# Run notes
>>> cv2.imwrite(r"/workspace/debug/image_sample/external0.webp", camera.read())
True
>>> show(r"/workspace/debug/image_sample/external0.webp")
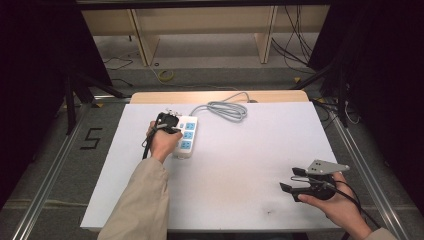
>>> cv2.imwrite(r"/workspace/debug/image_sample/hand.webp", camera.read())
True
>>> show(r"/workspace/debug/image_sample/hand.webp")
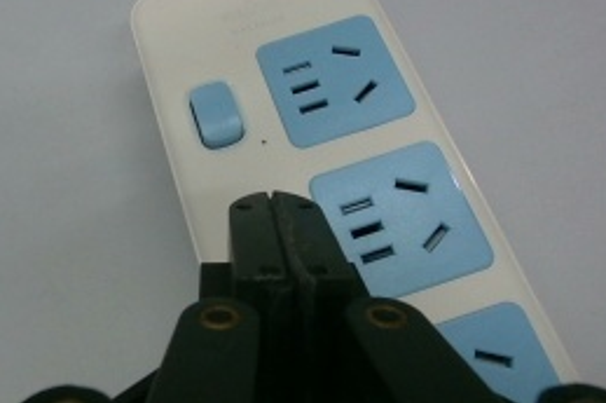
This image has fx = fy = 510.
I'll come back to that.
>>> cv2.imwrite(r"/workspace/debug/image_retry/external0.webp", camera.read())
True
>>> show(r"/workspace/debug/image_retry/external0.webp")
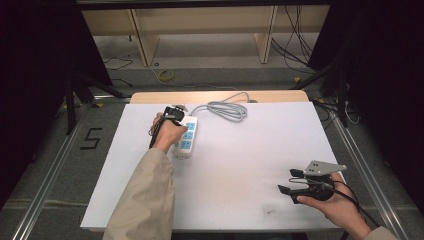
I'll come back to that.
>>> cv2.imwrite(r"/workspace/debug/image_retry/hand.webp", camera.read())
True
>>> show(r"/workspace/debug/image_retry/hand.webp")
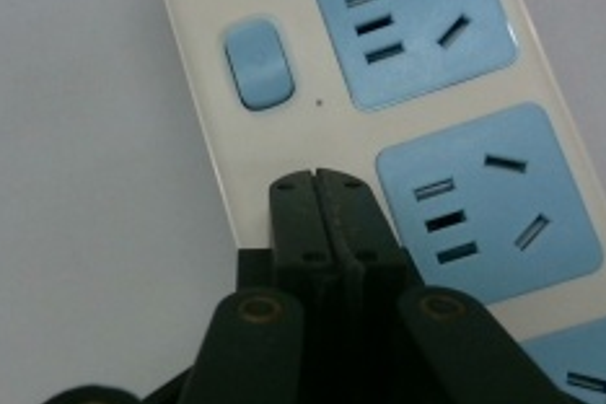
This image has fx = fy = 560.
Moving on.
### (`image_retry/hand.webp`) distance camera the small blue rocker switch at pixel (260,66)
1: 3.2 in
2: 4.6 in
2

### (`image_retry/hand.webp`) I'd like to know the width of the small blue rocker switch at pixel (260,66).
0.4 in

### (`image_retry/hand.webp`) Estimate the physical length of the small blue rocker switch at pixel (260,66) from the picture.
0.7 in

